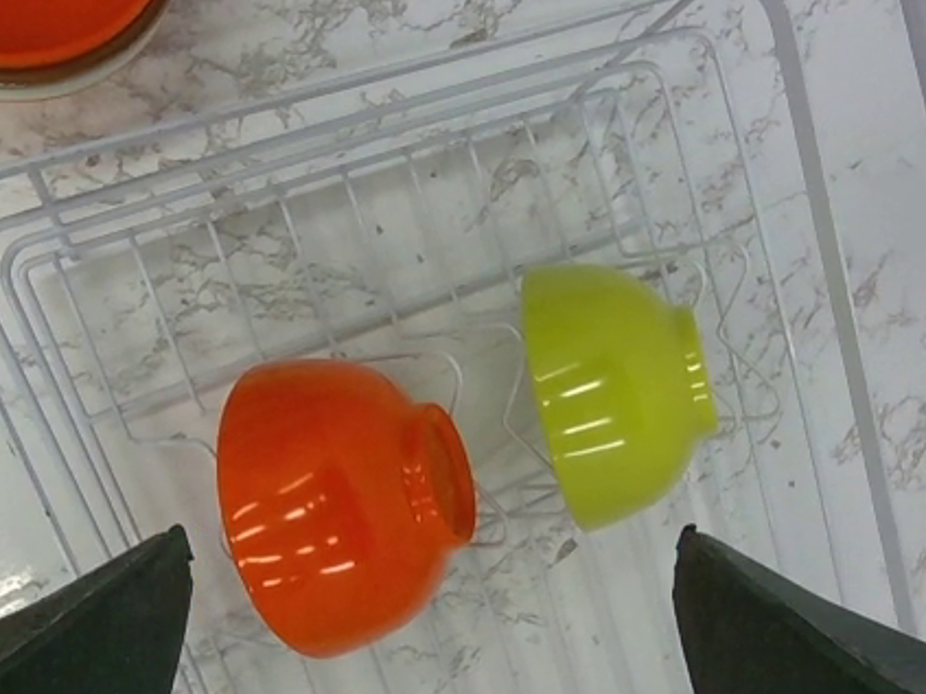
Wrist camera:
### With respect to the gripper's fingertips, which is farther: the lime green bowl @ (620, 388) or the rack @ (29, 283)?
The rack.

### Toward which side of the frame must the rack @ (29, 283) be moved to get to the orange bowl @ (336, 502)? Say left or right.
Right.

### In the displayed image, does the orange bowl @ (336, 502) lie down or up relative to the lime green bowl @ (620, 388)?
Down.

